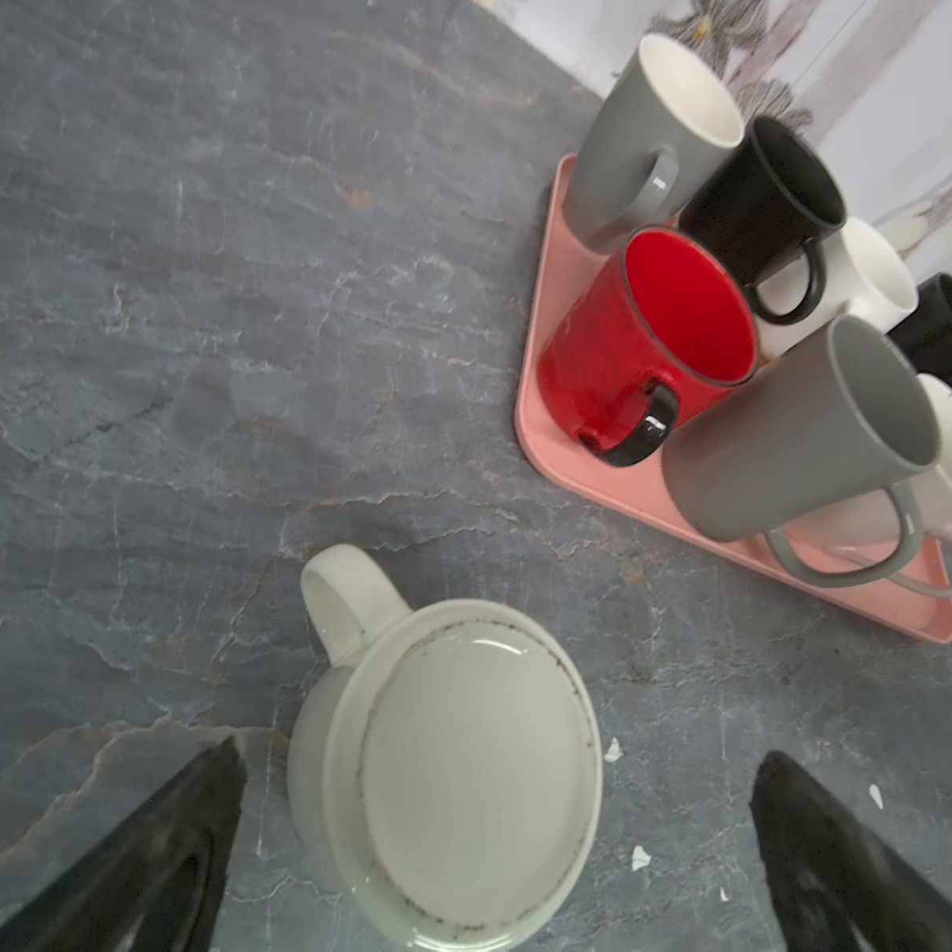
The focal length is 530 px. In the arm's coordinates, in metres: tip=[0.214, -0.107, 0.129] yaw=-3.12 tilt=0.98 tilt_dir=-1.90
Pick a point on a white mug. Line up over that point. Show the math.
White mug: pixel (444, 745)
Where the gripper would land: (403, 765)
Gap right in the image ≈ 0.011 m
Gap up in the image ≈ 0.004 m
Image right, in the arm's axes = (cos(yaw), sin(yaw)) = (cos(-3.12), sin(-3.12)) = (-1.000, -0.022)
Image up, in the arm's axes = (-sin(yaw), cos(yaw)) = (0.022, -1.000)
Move = gap right × image right + gap up × image up = 0.011 × (-1.000, -0.022) + 0.004 × (0.022, -1.000) = (-0.011, -0.004) m
Target = tip + move = (0.214, -0.107) + (-0.011, -0.004) = (0.203, -0.111) m
Distance to move = √((-0.011)² + (-0.004)²) = 0.012 m
Already lined up (within 0.02 m)? 0.012 < 0.02, so yes
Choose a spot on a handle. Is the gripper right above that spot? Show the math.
Handle: pixel (355, 603)
Where the gripper would land: (403, 765)
Gap right in the image ≈ -0.011 m
Gap up in the image ≈ 0.040 m
Image right, in the arm's axes = (cos(yaw), sin(yaw)) = (cos(-3.12), sin(-3.12)) = (-1.000, -0.022)
Image up, in the arm's axes = (-sin(yaw), cos(yaw)) = (0.022, -1.000)
Move = gap right × image right + gap up × image up = -0.011 × (-1.000, -0.022) + 0.040 × (0.022, -1.000) = (0.012, -0.040) m
Target = tip + move = (0.214, -0.107) + (0.012, -0.040) = (0.226, -0.147) m
Distance to move = √(0.012² + (-0.040)²) = 0.042 m
Lined up (within 0.02 m)? 0.042 ≥ 0.02, so no
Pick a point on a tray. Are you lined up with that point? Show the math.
Tray: pixel (630, 490)
Where the gripper would land: (403, 765)
Gap right in the image ≈ 0.157 m
Gap up in the image ≈ 0.127 m
Image right, in the arm's axes = (cos(yaw), sin(yaw)) = (cos(-3.12), sin(-3.12)) = (-1.000, -0.022)
Image up, in the arm's axes = (-sin(yaw), cos(yaw)) = (0.022, -1.000)
Move = gap right × image right + gap up × image up = 0.157 × (-1.000, -0.022) + 0.127 × (0.022, -1.000) = (-0.154, -0.130) m
Target = tip + move = (0.214, -0.107) + (-0.154, -0.130) = (0.060, -0.237) m
Distance to move = √((-0.154)² + (-0.130)²) = 0.202 m
Lined up (within 0.02 m)? 0.202 ≥ 0.02, so no
